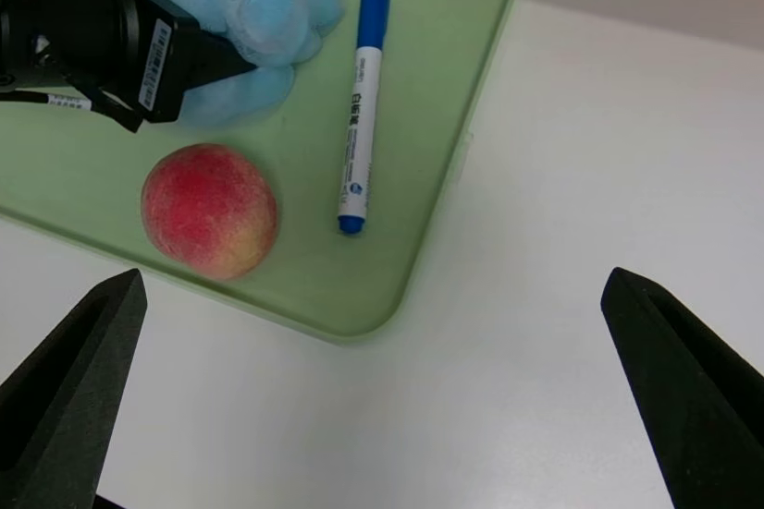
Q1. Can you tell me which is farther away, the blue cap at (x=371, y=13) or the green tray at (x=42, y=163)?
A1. the green tray

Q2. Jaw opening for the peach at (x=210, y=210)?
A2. 0.074 m

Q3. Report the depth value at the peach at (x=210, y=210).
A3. 0.304 m

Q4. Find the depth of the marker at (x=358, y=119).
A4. 0.343 m

